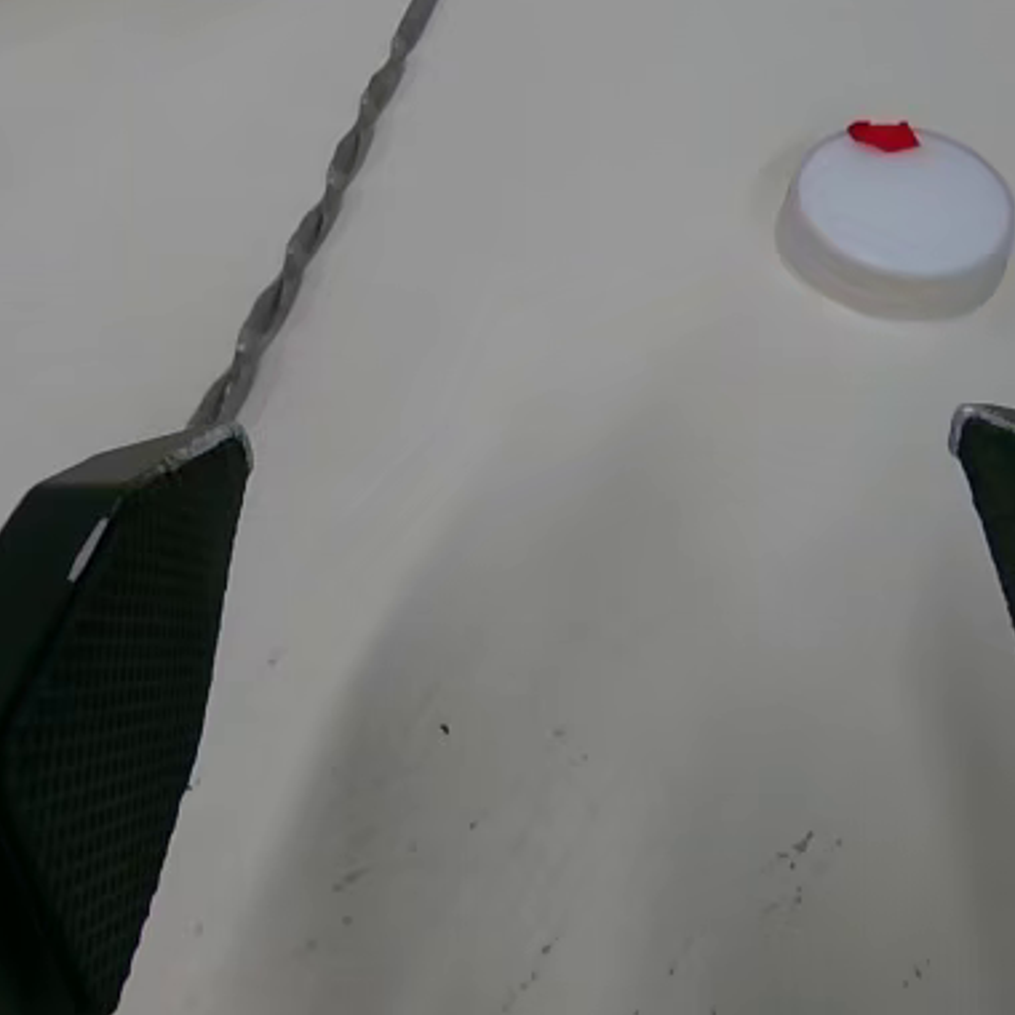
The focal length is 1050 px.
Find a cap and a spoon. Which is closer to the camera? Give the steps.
Cap: pixel (896, 220), depth ≈ 17.3 cm
Spoon: pixel (337, 190), depth ≈ 19.4 cm
Compare the depths: 17.3 < 19.4
Closer to the camera: cap
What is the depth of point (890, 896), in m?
0.12
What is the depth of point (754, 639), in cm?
13.6
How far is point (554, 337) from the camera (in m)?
0.17
